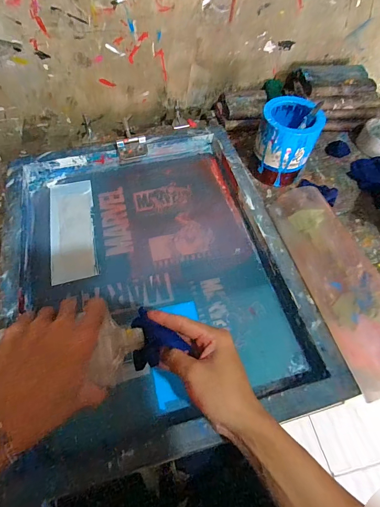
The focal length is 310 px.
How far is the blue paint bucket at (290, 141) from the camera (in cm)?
61.7
